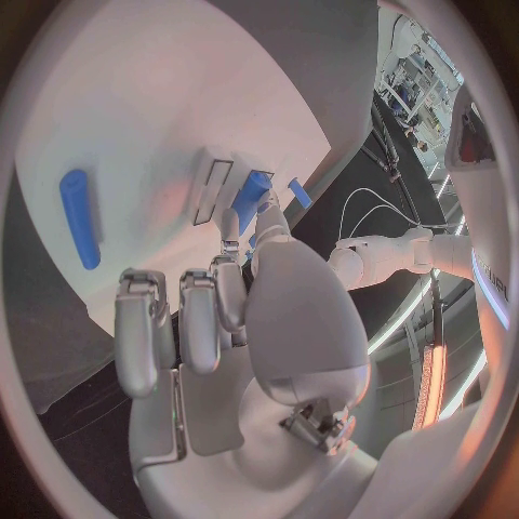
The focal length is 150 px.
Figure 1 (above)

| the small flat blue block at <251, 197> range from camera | 118 millimeters |
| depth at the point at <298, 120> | 121 millimeters |
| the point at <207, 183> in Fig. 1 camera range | 94 millimeters |
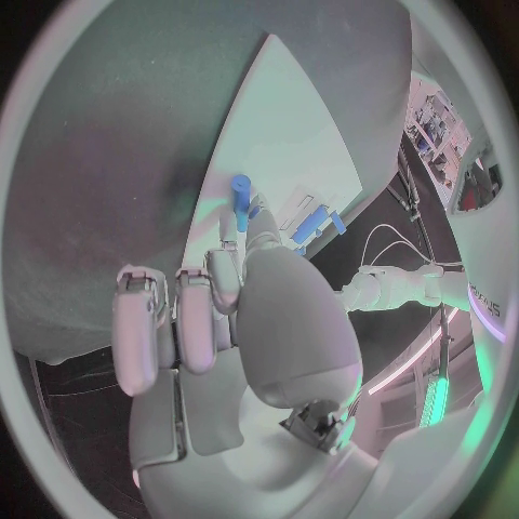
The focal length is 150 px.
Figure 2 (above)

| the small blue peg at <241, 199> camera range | 107 millimeters |
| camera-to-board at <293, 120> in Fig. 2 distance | 83 millimeters |
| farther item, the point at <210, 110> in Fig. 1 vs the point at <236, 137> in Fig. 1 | the point at <236, 137> in Fig. 1 |
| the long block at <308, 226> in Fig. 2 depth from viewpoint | 193 millimeters |
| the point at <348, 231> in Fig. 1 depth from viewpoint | 613 millimeters |
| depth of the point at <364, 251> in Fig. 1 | 311 millimeters |
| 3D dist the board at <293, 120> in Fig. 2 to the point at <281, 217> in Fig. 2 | 104 millimeters |
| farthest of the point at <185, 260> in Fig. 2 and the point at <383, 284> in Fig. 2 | the point at <383, 284> in Fig. 2 |
